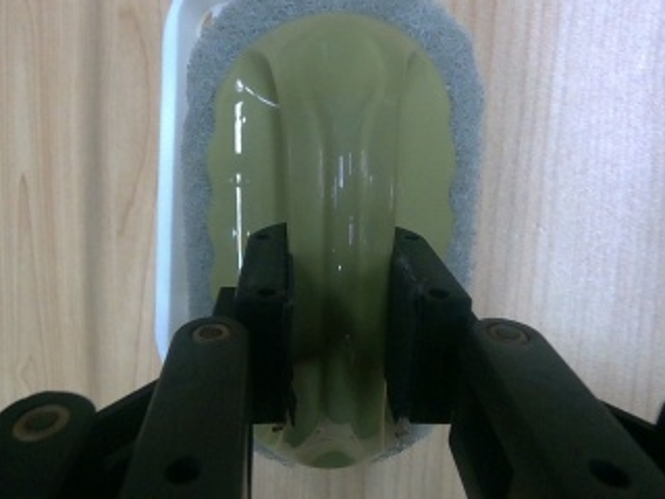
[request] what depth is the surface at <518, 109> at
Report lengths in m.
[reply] It's roughly 0.161 m from the lens.
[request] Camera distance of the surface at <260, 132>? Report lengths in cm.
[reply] Close to 10.0 cm.
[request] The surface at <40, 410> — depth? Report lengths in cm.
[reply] About 5.7 cm from the camera.
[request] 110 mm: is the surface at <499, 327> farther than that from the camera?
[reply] No
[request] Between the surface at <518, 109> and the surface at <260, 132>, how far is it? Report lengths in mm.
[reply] Approximately 102 mm.
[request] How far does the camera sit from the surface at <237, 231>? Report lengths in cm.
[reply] The surface at <237, 231> sits about 11.1 cm away.
